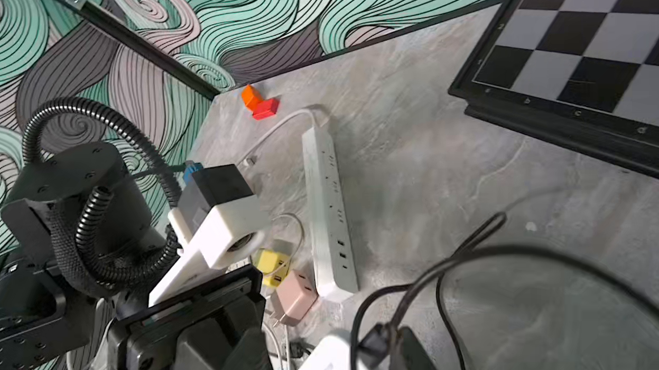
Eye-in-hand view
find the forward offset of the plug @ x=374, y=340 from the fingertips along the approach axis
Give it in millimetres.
Roughly 42 mm

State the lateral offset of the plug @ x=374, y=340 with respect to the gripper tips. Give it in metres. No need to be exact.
0.02 m right

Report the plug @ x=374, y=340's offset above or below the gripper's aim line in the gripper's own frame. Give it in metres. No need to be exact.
0.05 m down

